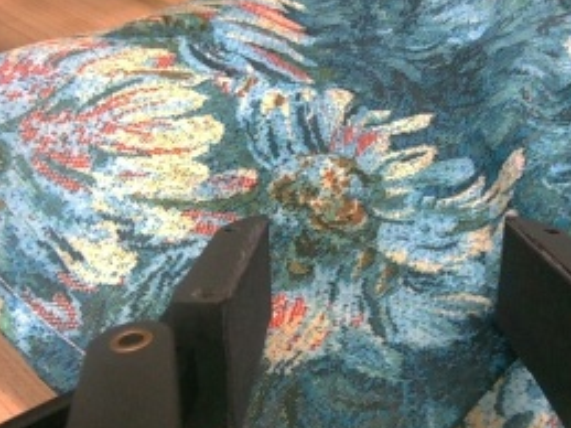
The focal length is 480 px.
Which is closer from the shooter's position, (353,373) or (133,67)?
(353,373)

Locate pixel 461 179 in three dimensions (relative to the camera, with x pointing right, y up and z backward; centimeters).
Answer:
(4.9, 0.9, -12.7)

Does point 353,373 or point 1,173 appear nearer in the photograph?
point 353,373

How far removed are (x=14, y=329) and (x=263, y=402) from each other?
0.060 meters

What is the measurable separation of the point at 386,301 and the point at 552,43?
0.109 m

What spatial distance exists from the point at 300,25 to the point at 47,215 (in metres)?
0.120

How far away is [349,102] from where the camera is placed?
167mm

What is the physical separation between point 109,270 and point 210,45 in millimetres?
102

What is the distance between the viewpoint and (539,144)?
4.65 inches

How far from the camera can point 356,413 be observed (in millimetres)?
109

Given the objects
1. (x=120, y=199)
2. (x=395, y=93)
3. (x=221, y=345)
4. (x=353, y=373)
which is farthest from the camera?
(x=395, y=93)

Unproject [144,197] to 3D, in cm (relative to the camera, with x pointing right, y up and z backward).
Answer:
(-3.9, 0.5, -14.0)

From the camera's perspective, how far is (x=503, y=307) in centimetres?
9.3

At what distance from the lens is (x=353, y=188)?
138 millimetres

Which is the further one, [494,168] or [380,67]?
[380,67]

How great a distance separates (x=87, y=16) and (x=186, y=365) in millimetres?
214

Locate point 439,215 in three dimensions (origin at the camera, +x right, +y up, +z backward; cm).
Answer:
(4.1, 0.0, -12.3)

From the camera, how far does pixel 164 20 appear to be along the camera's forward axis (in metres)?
0.196

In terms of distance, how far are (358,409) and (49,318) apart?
0.242 feet

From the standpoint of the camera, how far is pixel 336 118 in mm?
163

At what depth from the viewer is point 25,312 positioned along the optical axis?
0.116 meters

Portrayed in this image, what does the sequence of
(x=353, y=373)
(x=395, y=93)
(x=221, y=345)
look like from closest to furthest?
(x=221, y=345) < (x=353, y=373) < (x=395, y=93)

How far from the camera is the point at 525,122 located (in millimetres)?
126
